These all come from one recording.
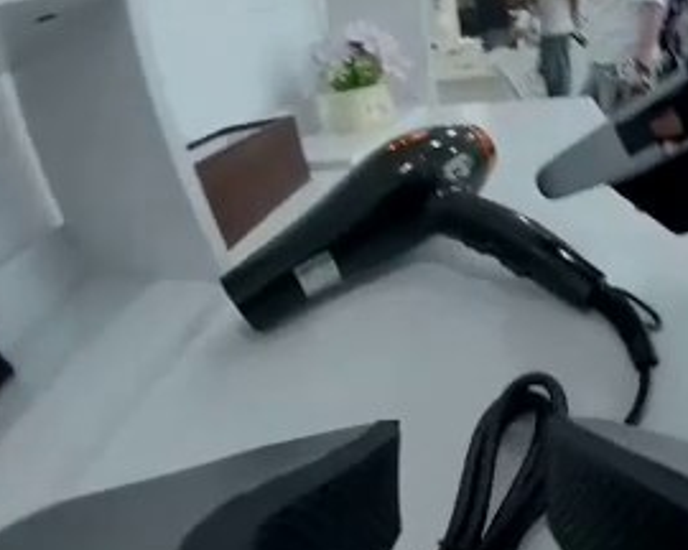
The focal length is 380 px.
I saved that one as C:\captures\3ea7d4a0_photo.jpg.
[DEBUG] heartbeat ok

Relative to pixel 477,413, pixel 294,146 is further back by 34.1 centimetres.
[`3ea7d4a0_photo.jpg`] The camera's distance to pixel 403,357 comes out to 22.4 centimetres.
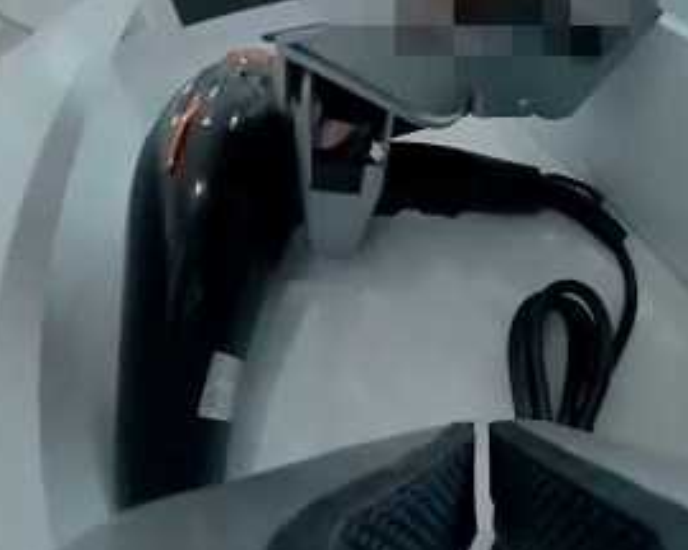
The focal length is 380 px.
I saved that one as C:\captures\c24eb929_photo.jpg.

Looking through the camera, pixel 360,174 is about 14.9 centimetres away.
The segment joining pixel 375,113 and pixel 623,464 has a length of 13.1 centimetres.
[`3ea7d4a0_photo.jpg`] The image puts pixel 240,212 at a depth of 43.1 centimetres.
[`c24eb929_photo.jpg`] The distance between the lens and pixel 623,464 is 6.5 centimetres.
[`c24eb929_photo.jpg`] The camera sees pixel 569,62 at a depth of 10.4 centimetres.
